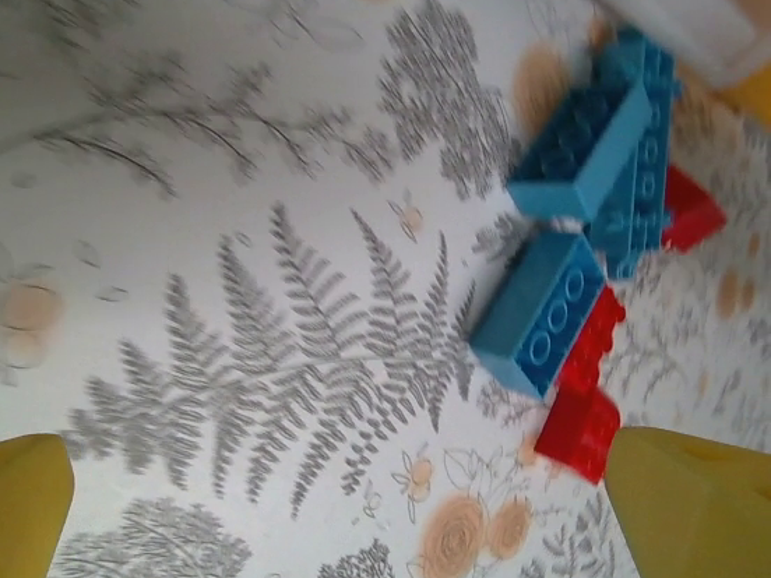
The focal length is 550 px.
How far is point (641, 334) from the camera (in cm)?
31.2
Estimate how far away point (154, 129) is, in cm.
14.0
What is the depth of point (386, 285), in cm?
19.3
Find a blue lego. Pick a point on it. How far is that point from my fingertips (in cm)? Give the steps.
Where the fingertips would meet: pixel (339, 455), depth ~ 9.4 cm
Blue lego: pixel (524, 338), depth ~ 20.5 cm
Ahead = object depth - fingertip depth = 20.5 - 9.4 = 11.1 cm
Right of the fingertips ~ 7.2 cm
Down from the fingertips ~ -0.3 cm
Distance = sqrt(ahead**2 + right**2 + down**2) = sqrt(11.1**2 + 7.2**2 + (-0.3)**2) = 13.2 cm
